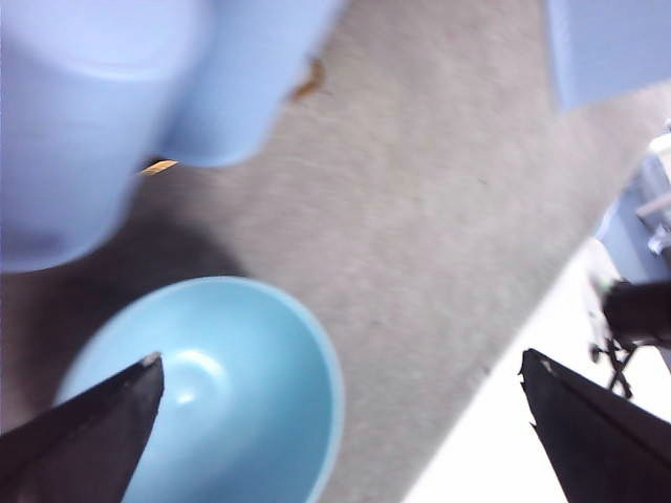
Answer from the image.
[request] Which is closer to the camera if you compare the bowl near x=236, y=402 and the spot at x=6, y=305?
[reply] the spot at x=6, y=305
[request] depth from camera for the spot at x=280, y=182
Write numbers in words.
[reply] thirty centimetres
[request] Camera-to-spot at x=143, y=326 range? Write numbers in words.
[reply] twenty-one centimetres
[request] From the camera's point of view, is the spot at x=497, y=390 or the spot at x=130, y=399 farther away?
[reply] the spot at x=497, y=390
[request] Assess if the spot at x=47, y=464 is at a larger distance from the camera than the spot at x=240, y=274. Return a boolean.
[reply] false
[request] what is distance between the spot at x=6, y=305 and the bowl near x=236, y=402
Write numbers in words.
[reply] twelve centimetres
